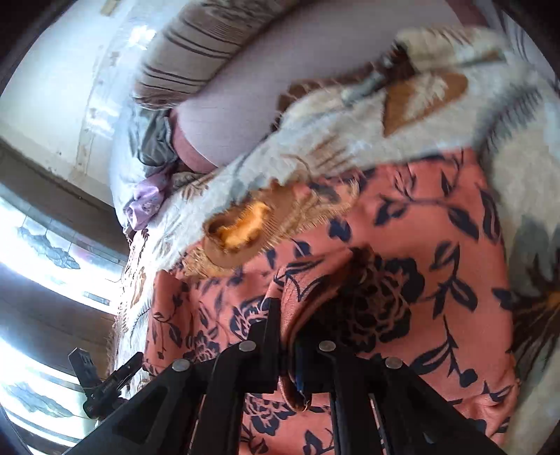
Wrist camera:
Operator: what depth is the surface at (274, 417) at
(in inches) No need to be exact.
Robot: 6in
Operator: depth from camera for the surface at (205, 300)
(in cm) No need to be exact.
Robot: 25cm
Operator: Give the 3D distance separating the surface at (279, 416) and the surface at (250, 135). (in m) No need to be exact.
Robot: 0.45m
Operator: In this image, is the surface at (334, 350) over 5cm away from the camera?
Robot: Yes
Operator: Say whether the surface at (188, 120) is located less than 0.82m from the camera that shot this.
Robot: Yes
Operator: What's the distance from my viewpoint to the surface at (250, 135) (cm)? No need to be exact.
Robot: 39cm
